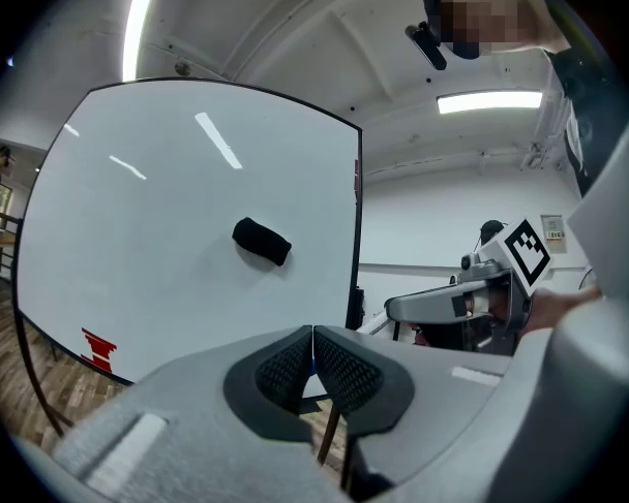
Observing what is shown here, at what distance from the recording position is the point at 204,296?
0.903 feet

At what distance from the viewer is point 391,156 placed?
264.9 centimetres

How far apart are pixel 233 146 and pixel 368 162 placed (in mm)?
3412

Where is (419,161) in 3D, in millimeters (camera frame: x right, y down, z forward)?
(1881, -1613, 2260)

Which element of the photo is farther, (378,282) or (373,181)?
(373,181)

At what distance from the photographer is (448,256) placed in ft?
6.469

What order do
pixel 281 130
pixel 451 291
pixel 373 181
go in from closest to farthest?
pixel 451 291, pixel 281 130, pixel 373 181

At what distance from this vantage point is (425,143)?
6.751 ft

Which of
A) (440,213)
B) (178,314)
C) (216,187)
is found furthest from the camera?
(440,213)

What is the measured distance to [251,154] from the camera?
34.0cm

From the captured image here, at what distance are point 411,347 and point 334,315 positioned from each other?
34.6 centimetres

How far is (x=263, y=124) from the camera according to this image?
0.357 m

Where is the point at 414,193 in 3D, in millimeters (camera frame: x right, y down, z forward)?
(1857, -1079, 2523)

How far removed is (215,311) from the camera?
28.1 cm

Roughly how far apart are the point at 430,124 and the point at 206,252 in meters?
3.206

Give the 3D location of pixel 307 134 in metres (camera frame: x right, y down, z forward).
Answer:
(-0.020, -0.356, 0.409)

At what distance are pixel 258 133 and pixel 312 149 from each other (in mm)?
161

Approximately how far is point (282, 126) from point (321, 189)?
0.750 feet

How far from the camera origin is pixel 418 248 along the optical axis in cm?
232.9

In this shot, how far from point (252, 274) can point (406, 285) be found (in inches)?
106.17

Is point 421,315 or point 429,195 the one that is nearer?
point 421,315

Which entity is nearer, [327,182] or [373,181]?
[327,182]

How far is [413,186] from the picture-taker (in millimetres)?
2551
